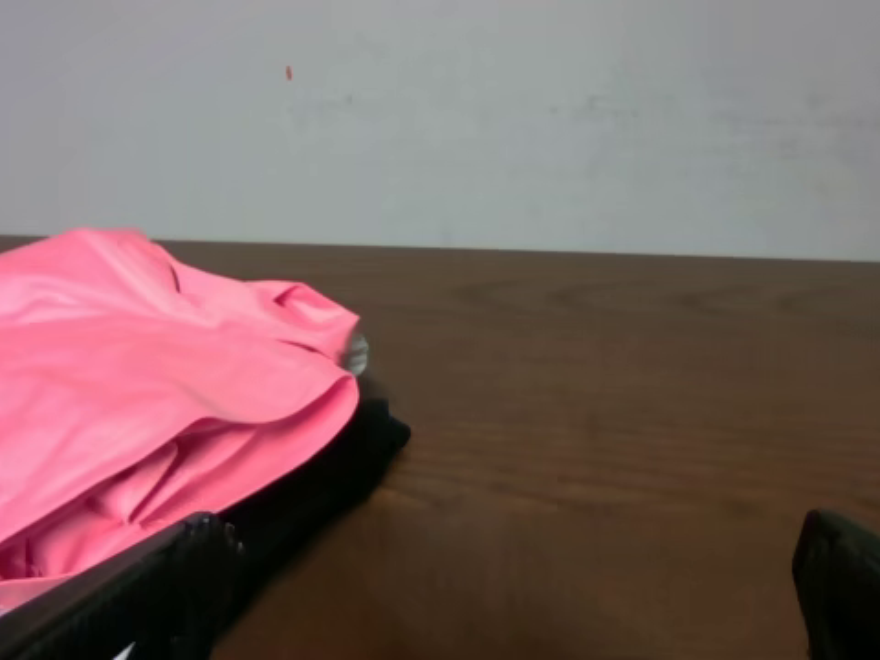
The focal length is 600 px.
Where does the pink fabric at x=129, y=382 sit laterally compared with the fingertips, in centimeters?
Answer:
Should be 14.2 cm left.
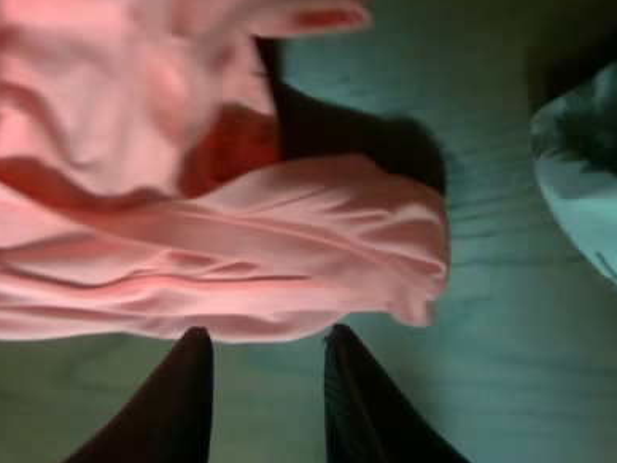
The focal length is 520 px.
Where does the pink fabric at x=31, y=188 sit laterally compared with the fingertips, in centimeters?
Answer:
Should be 10.5 cm left.
